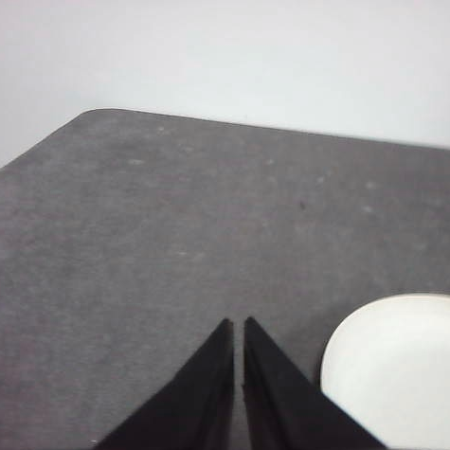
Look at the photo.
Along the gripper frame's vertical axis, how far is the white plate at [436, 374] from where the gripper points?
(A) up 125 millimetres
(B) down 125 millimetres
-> B
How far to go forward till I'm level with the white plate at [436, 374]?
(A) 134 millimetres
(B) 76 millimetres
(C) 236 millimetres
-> A
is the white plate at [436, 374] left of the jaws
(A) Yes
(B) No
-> B
